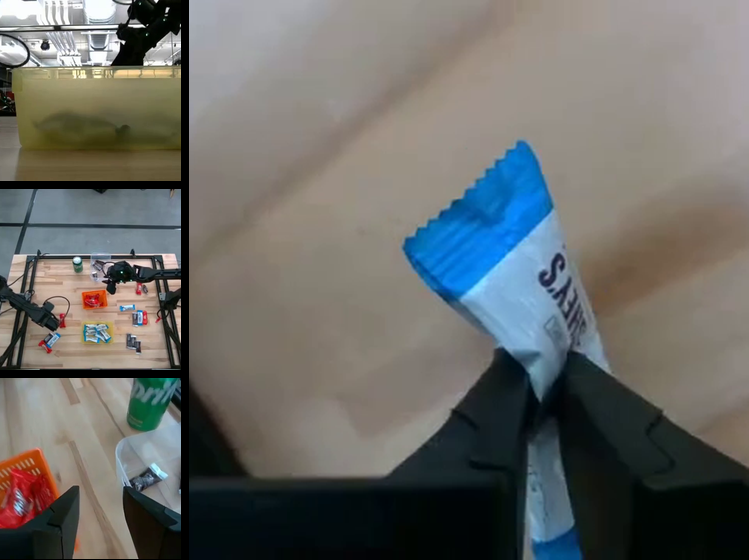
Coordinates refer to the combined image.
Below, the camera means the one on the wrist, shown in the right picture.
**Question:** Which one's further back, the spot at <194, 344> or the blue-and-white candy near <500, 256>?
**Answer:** spot at <194, 344>

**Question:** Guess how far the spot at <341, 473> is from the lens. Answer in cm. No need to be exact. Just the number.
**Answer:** 16

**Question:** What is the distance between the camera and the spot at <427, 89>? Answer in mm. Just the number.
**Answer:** 123

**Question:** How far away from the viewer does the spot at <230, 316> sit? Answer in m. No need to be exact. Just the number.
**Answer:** 0.16

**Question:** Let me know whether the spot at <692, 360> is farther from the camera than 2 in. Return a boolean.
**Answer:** true

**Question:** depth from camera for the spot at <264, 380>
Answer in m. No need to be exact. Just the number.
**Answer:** 0.16

